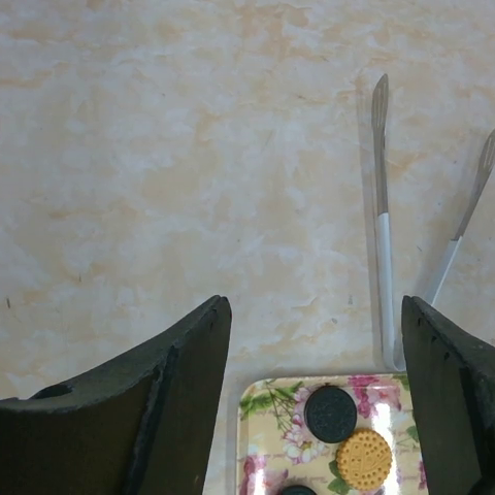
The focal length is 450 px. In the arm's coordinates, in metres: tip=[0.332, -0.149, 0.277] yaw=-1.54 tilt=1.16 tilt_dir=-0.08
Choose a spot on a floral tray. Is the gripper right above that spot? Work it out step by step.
Floral tray: at (284, 459)
Spot straight below the gripper: (246, 348)
Error right in the picture ≈ 0.034 m
Error up in the picture ≈ -0.092 m
Picture right, in the arm's axes = (cos(yaw), sin(yaw)) = (cos(-1.54), sin(-1.54)) = (0.031, -1.000)
Picture up, in the arm's axes = (-sin(yaw), cos(yaw)) = (1.000, 0.031)
Move = error right · picture right + error up · picture up = 0.034 · (0.031, -1.000) + (-0.092) · (1.000, 0.031) = (-0.091, -0.037) m
New position = tip + move = (0.332, -0.149) + (-0.091, -0.037) = (0.241, -0.186) m
Length of the move = √((-0.091)² + (-0.037)²) = 0.098 m
Lined up (within 0.02 m)? 0.098 ≥ 0.02, so no
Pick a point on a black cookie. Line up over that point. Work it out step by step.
Black cookie: at (330, 407)
Spot straight below the gripper: (246, 348)
Error right in the picture ≈ 0.071 m
Error up in the picture ≈ -0.050 m
Picture right, in the arm's axes = (cos(yaw), sin(yaw)) = (cos(-1.54), sin(-1.54)) = (0.031, -1.000)
Picture up, in the arm's axes = (-sin(yaw), cos(yaw)) = (1.000, 0.031)
Move = error right · picture right + error up · picture up = 0.071 · (0.031, -1.000) + (-0.050) · (1.000, 0.031) = (-0.048, -0.073) m
New position = tip + move = (0.332, -0.149) + (-0.048, -0.073) = (0.284, -0.222) m
Length of the move = √((-0.048)² + (-0.073)²) = 0.087 m
Lined up before moving (within 0.02 m)? 0.087 ≥ 0.02, so no
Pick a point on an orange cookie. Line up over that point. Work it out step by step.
Orange cookie: at (363, 453)
Spot straight below the gripper: (246, 348)
Error right in the picture ≈ 0.101 m
Error up in the picture ≈ -0.088 m
Picture right, in the arm's axes = (cos(yaw), sin(yaw)) = (cos(-1.54), sin(-1.54)) = (0.031, -1.000)
Picture up, in the arm's axes = (-sin(yaw), cos(yaw)) = (1.000, 0.031)
Move = error right · picture right + error up · picture up = 0.101 · (0.031, -1.000) + (-0.088) · (1.000, 0.031) = (-0.085, -0.104) m
New position = tip + move = (0.332, -0.149) + (-0.085, -0.104) = (0.247, -0.253) m
Length of the move = √((-0.085)² + (-0.104)²) = 0.134 m
Lined up before moving (within 0.02 m)? 0.134 ≥ 0.02, so no
